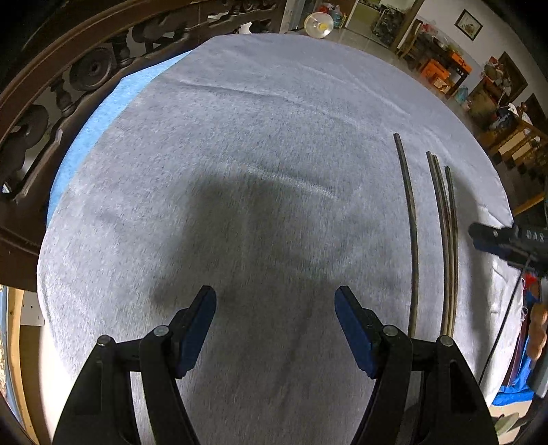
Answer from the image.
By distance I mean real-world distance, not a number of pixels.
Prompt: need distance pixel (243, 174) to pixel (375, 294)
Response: 0.137 m

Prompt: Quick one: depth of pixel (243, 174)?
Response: Close to 0.155 m.

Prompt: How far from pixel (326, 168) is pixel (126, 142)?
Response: Roughly 0.186 m in a straight line.

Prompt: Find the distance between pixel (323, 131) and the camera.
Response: Roughly 0.184 m.

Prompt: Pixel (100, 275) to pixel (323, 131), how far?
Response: It comes to 0.231 m.

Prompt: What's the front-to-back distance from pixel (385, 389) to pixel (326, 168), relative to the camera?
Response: 0.123 m behind.

